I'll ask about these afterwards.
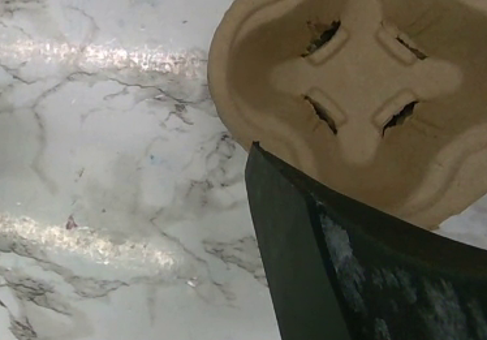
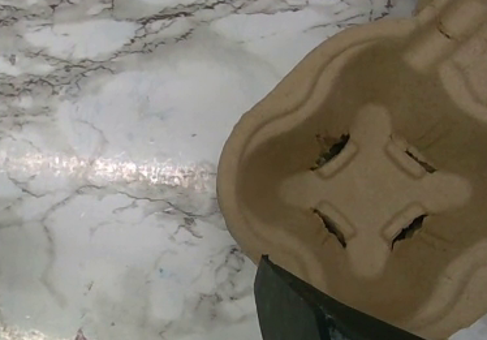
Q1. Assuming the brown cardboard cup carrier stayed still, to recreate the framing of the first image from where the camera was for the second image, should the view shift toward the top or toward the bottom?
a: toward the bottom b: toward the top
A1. a

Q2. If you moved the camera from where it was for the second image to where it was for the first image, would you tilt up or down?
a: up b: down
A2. b

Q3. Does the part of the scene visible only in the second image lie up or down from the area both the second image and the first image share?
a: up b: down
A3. a

